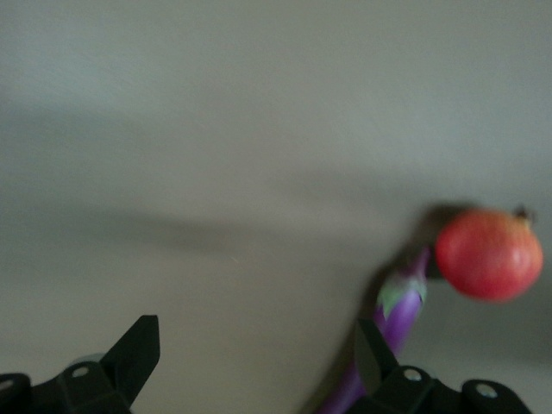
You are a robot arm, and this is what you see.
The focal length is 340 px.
How should the jaws travel relative to themselves to get to the pomegranate located at x=490, y=254? I need it in m. Reply in plain English. Answer: Along the gripper's own axes, the pomegranate located at x=490, y=254 is offset from the fingertips by 0.181 m to the right, 0.017 m up and 0.105 m forward.
Looking at this frame, how far are the fingertips from the eggplant located at x=402, y=302? I need it in m. Reply in plain English. Answer: From the end effector fingertips to the eggplant located at x=402, y=302 it is 0.177 m.
